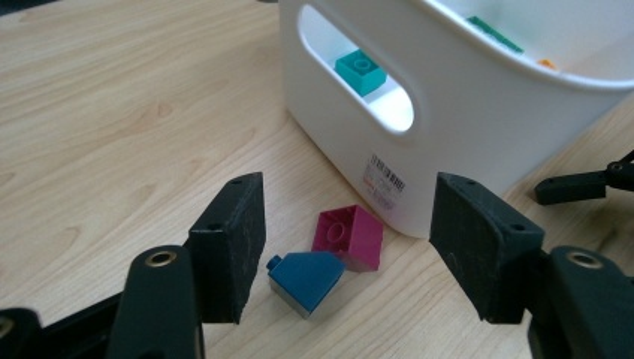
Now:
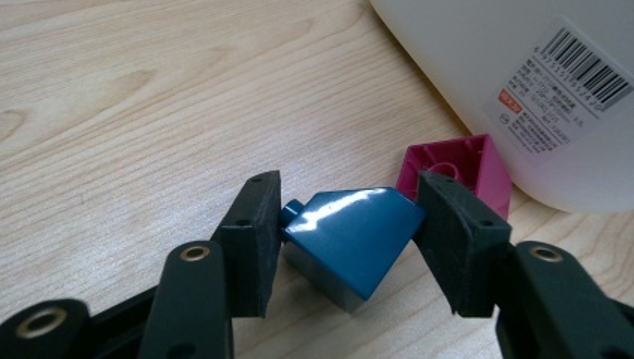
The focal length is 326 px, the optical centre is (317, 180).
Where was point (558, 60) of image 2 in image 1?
[377, 167]
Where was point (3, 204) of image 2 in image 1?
[78, 288]
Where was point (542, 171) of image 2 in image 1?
[393, 219]
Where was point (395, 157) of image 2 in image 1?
[314, 218]
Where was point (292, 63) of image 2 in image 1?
[244, 163]
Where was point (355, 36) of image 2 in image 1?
[284, 136]
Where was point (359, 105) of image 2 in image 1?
[291, 185]
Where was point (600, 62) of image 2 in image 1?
[390, 171]
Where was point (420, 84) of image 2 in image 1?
[330, 163]
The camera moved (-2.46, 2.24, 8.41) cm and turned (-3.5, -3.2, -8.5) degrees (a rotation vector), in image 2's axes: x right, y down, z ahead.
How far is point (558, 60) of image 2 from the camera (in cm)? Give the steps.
Same point in image 1: (377, 167)
Lens distortion: small
Without the rotation = (377, 167) rotated by (3.5, 3.2, 8.5) degrees = (399, 157)
Shift in x = 399 − 558 = -159 px
Pixels from centre = 399 − 317 = 82 px
Depth = (focal length × move right − pixels from centre × move ahead) ÷ shift = (326 × (-2.46) − 82 × 8.41) ÷ (-159) = (-801.96 − 689.62) ÷ (-159) = -1491.58 ÷ (-159) = 9.4 cm
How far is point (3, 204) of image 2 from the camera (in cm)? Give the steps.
Same point in image 1: (78, 288)
Lens distortion: small
Without the rotation = (78, 288) rotated by (3.5, 3.2, 8.5) degrees = (97, 230)
Shift in x = 97 − 3 = 94 px
Pixels from centre = 97 − 317 = -220 px
Depth = (focal length × move right − pixels from centre × move ahead) ÷ shift = (326 × (-2.46) − (-220) × 8.41) ÷ 94 = (-801.96 − (-1850.2)) ÷ 94 = 1048.24 ÷ 94 = 11.2 cm
